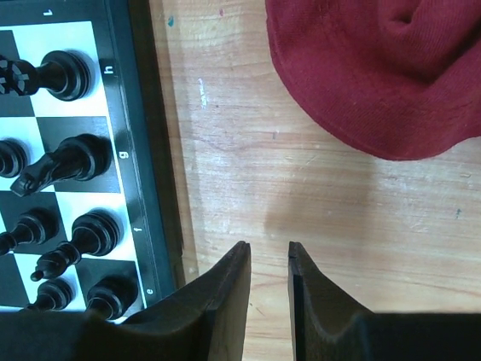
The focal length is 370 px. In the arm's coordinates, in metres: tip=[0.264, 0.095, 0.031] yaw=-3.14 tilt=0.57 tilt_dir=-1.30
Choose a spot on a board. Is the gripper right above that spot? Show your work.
Board: at (94, 29)
Spot straight below the gripper: (276, 235)
Error right in the image ≈ -0.061 m
Error up in the image ≈ 0.083 m
Image right, in the arm's axes = (cos(yaw), sin(yaw)) = (cos(-3.14), sin(-3.14)) = (-1.000, -0.002)
Image up, in the arm's axes = (-sin(yaw), cos(yaw)) = (0.002, -1.000)
Move = error right × image right + error up × image up = -0.061 × (-1.000, -0.002) + 0.083 × (0.002, -1.000) = (0.061, -0.083) m
Target = tip + move = (0.264, 0.095) + (0.061, -0.083) = (0.325, 0.012) m
Distance to move = √(0.061² + (-0.083)²) = 0.103 m
Lined up (within 0.02 m)? 0.103 ≥ 0.02, so no
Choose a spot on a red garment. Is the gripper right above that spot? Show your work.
Red garment: at (415, 74)
Spot straight below the gripper: (276, 235)
Error right in the image ≈ 0.047 m
Error up in the image ≈ 0.068 m
Image right, in the arm's axes = (cos(yaw), sin(yaw)) = (cos(-3.14), sin(-3.14)) = (-1.000, -0.002)
Image up, in the arm's axes = (-sin(yaw), cos(yaw)) = (0.002, -1.000)
Move = error right × image right + error up × image up = 0.047 × (-1.000, -0.002) + 0.068 × (0.002, -1.000) = (-0.047, -0.068) m
Target = tip + move = (0.264, 0.095) + (-0.047, -0.068) = (0.217, 0.027) m
Distance to move = √((-0.047)² + (-0.068)²) = 0.083 m
Lined up (within 0.02 m)? 0.083 ≥ 0.02, so no
